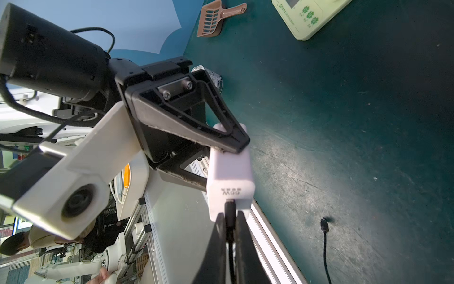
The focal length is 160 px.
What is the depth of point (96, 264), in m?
0.706
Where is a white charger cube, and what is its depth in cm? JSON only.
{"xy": [230, 184], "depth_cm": 8.6}
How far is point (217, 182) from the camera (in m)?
0.085
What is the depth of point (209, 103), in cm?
12.5
